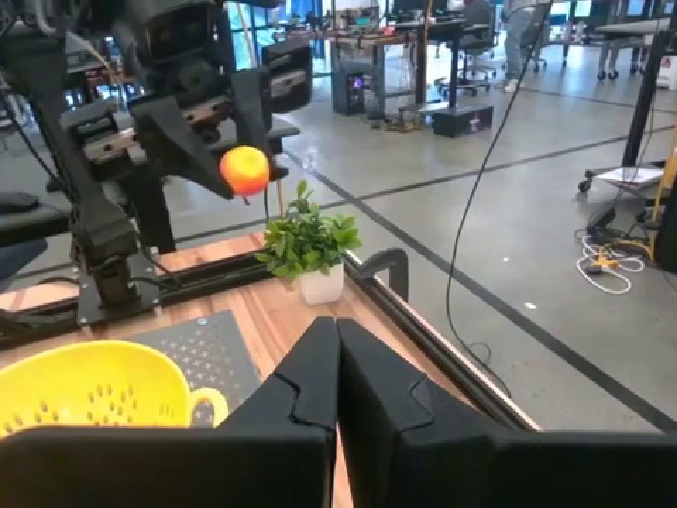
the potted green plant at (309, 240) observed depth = 0.63 meters.
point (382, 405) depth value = 0.07 meters.
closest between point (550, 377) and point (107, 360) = Point (107, 360).
